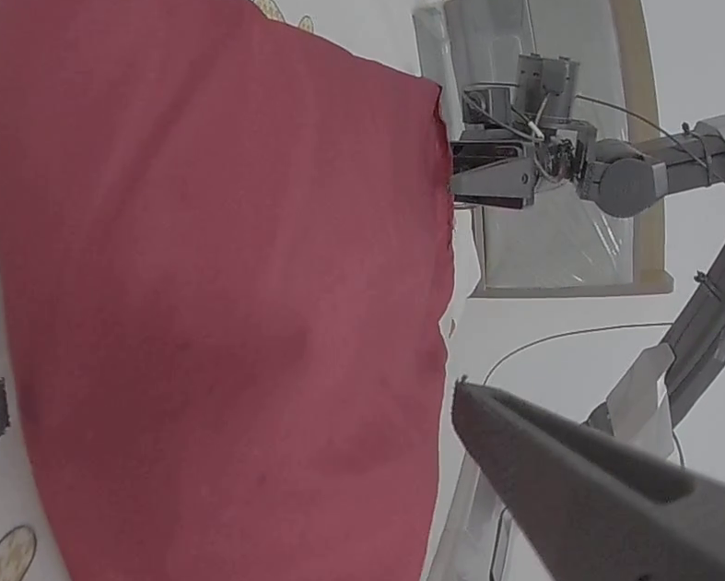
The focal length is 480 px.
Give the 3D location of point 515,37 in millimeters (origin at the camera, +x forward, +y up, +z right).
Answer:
(546, 296, 205)

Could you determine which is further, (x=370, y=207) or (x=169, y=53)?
(x=370, y=207)

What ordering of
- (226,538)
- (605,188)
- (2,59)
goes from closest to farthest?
(2,59) < (226,538) < (605,188)

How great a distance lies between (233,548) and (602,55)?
1.036 metres

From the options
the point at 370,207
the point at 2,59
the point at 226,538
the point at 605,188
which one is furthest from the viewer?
the point at 605,188

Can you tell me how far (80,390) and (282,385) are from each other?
0.168ft

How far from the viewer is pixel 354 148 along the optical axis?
6.51 inches

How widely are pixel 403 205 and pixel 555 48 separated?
0.874 meters

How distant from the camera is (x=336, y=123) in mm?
154

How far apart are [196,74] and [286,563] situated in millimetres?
129

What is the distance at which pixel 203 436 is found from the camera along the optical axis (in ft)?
0.339

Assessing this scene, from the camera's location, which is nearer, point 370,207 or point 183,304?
point 183,304

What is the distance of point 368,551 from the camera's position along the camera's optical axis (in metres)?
0.159

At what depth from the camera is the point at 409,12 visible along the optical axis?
0.554 metres

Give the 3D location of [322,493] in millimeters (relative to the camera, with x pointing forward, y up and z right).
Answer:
(141, -59, -9)

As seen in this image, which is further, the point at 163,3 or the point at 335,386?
the point at 335,386

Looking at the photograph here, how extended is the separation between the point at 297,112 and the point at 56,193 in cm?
7.4

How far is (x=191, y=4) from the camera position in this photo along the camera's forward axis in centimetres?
9.0

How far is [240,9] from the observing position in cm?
10.8

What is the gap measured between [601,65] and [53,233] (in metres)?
1.040

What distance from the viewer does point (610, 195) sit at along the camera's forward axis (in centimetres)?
41.7

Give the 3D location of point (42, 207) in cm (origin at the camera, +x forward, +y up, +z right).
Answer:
(7.6, 1.3, -6.0)

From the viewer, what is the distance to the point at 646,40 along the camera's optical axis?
2.906ft
